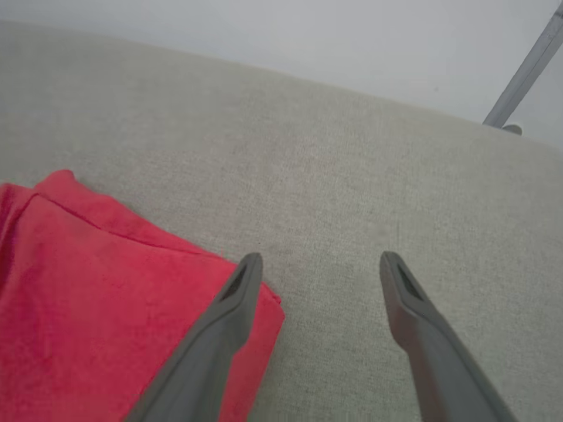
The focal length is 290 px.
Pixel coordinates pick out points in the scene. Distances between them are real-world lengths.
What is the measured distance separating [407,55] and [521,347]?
444 mm

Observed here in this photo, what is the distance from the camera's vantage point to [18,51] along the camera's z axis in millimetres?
389

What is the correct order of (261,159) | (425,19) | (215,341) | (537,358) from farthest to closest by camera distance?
(425,19), (261,159), (537,358), (215,341)

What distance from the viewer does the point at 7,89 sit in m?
0.332

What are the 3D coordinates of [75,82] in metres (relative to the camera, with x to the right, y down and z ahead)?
(-0.228, -0.143, 0.341)

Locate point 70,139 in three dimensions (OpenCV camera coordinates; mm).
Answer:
(-192, -66, 283)

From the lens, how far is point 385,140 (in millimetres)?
305

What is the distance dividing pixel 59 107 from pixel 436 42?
50.5 cm

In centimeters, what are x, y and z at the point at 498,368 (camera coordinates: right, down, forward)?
(14.7, 10.7, 18.0)

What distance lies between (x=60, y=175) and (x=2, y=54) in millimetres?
300

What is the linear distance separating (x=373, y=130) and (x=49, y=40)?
17.60 inches

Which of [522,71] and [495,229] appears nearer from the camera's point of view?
[495,229]

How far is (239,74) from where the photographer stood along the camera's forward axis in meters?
0.369

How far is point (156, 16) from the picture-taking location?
20.37 inches

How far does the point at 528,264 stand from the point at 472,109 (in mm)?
377

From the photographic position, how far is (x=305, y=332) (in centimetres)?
19.2

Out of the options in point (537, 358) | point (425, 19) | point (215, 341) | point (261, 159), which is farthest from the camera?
point (425, 19)

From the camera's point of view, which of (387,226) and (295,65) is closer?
(387,226)

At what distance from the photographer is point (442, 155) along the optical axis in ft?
0.984

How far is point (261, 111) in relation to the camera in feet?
1.055

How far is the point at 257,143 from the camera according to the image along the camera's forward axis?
28.8cm

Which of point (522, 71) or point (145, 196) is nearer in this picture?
point (145, 196)

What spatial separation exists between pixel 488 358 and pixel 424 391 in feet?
0.563
